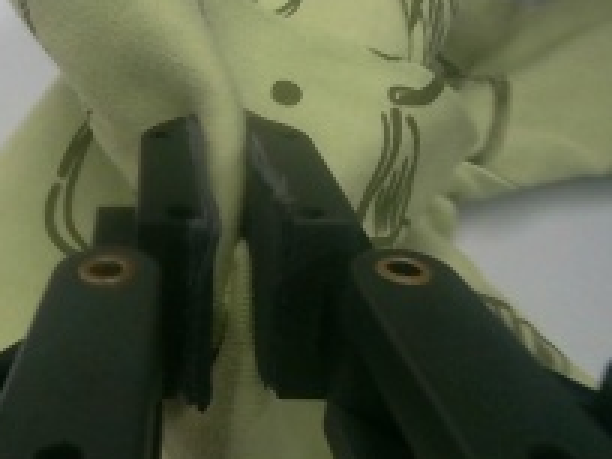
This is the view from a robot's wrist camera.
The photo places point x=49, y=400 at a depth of 0.056 metres.
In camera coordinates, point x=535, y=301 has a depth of 0.211 metres.
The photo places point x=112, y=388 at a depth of 0.059 metres.
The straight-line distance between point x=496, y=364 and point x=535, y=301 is 0.151 metres.
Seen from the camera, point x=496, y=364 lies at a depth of 0.069 metres.
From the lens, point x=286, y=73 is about 0.145 metres away.
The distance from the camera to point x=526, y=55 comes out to 0.239 metres.
